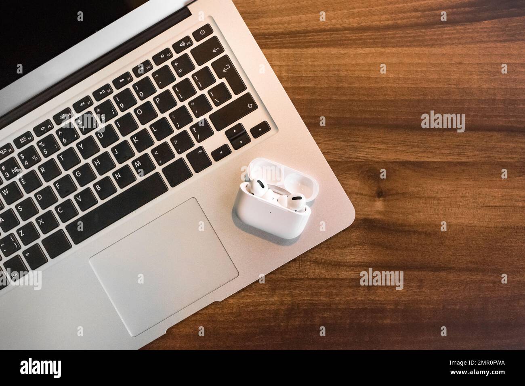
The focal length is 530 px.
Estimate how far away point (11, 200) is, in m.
0.44
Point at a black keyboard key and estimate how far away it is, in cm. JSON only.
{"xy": [117, 207], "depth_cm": 43.8}
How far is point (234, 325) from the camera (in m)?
0.46
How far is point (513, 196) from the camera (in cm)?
46.8
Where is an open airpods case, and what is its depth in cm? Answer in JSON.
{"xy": [272, 209], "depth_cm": 43.0}
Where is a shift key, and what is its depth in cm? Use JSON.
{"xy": [233, 112], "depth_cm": 43.4}
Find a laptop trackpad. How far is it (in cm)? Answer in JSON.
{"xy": [164, 267], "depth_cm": 44.4}
